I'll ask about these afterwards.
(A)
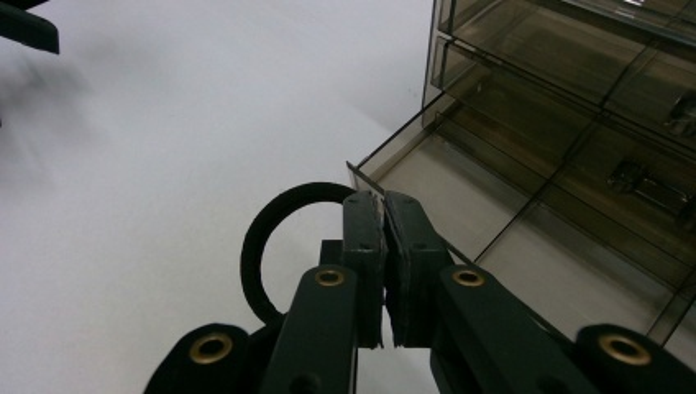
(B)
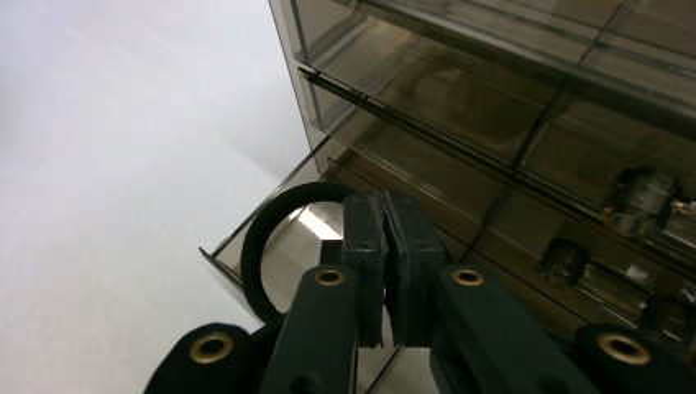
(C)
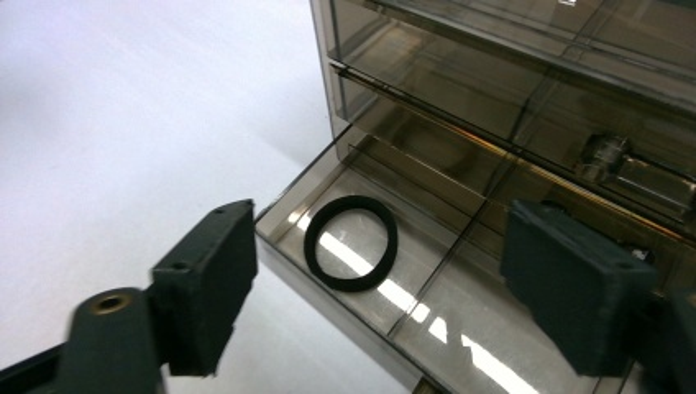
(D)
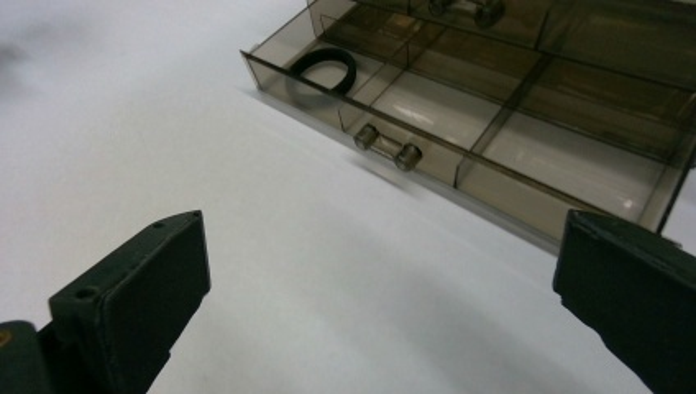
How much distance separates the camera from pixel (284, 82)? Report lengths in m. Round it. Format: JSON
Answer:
{"result_m": 0.21}
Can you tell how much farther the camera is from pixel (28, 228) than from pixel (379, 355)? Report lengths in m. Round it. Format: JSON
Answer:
{"result_m": 0.06}
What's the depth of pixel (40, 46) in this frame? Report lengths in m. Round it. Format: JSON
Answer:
{"result_m": 0.33}
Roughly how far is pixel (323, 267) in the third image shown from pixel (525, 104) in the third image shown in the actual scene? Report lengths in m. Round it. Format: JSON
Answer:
{"result_m": 0.11}
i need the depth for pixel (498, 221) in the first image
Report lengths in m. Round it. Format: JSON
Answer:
{"result_m": 0.19}
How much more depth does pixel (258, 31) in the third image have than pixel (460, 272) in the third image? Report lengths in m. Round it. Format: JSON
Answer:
{"result_m": 0.12}
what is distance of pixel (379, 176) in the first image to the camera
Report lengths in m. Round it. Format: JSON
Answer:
{"result_m": 0.21}
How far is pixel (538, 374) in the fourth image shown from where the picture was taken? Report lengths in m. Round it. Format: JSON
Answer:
{"result_m": 0.13}
